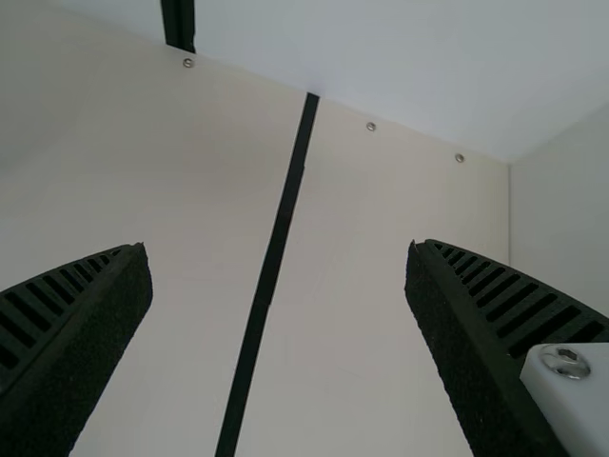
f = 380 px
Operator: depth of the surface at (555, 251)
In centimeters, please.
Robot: 44.2cm
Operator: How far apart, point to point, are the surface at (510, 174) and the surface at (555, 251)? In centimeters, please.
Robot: 15.7cm
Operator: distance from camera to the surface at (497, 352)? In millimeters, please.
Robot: 69mm
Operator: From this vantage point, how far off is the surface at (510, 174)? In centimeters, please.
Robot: 55.5cm
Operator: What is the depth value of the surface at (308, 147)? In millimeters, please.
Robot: 485mm
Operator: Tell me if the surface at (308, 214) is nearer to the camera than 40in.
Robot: Yes
